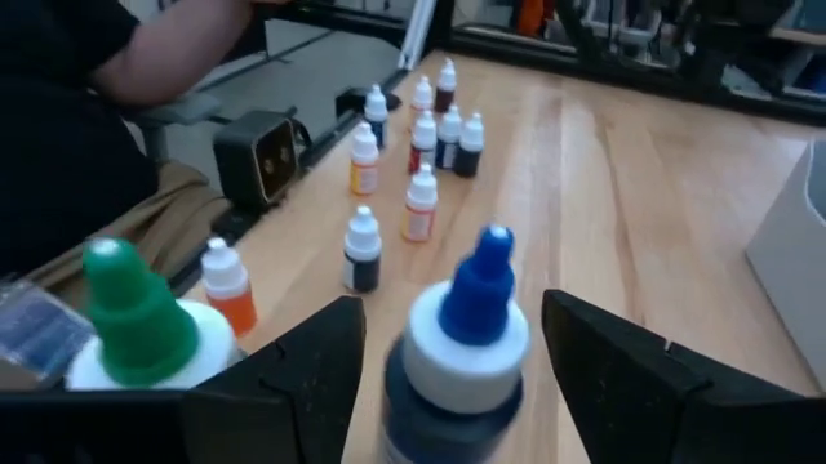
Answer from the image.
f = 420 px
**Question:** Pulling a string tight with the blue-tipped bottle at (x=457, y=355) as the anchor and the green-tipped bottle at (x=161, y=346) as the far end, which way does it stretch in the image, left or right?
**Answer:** left

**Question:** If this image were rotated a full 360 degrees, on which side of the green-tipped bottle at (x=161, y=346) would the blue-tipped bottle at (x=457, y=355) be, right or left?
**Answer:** right

